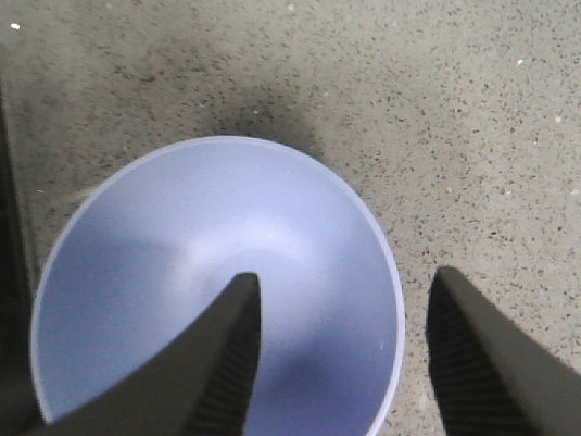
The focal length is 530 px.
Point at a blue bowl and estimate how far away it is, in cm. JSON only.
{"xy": [207, 210], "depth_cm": 26.8}
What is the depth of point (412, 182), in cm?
29.2
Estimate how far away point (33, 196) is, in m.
0.309
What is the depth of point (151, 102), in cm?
31.6
